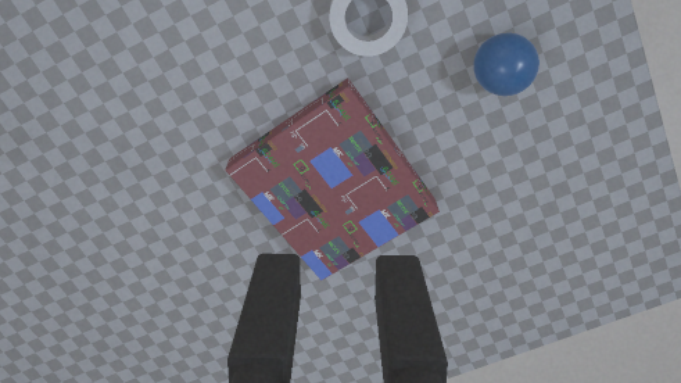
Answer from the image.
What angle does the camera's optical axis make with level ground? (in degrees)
62°
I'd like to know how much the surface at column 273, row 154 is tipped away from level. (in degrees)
0°
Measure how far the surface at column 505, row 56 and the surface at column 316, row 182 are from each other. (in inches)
6.3 inches
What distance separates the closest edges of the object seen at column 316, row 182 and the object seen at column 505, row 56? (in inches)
2.9 inches
